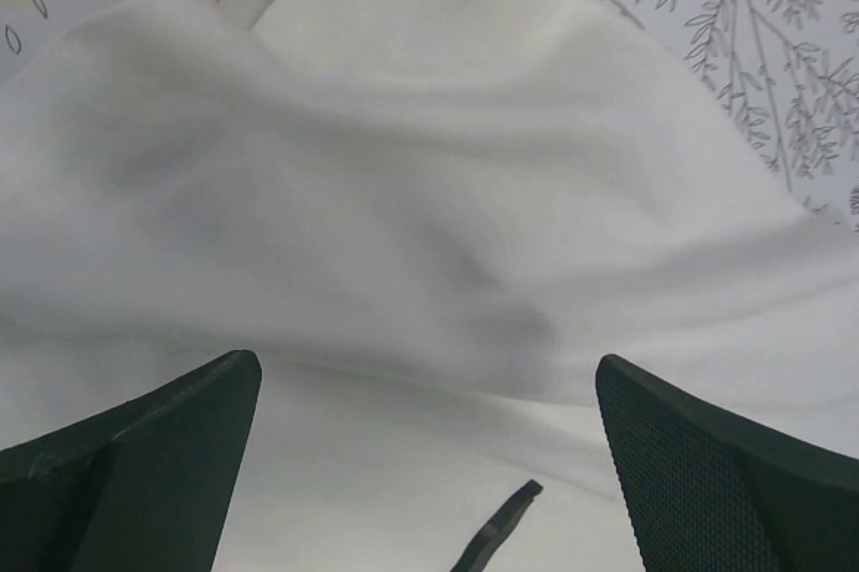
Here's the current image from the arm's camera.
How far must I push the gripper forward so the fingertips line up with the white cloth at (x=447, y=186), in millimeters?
52
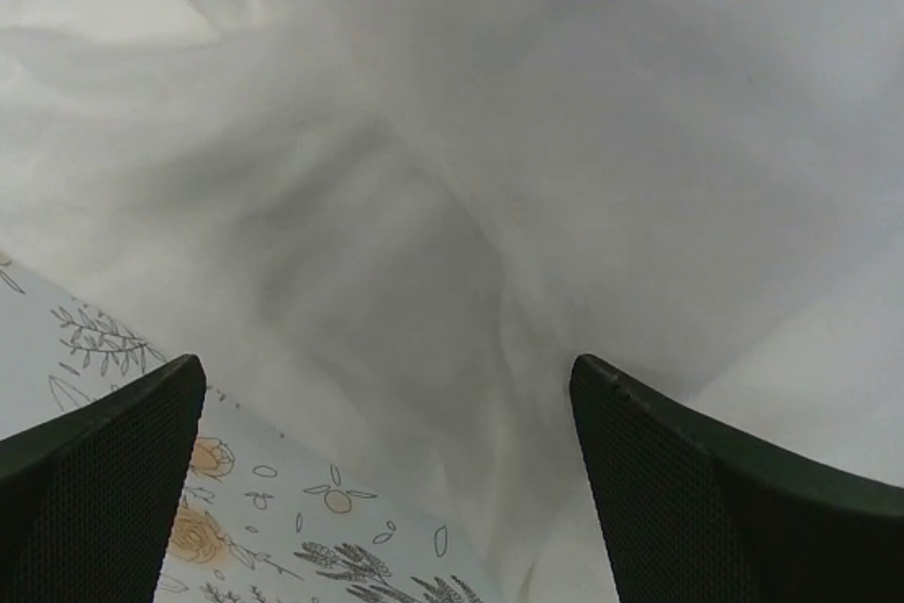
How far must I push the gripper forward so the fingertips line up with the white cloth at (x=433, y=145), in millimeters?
43
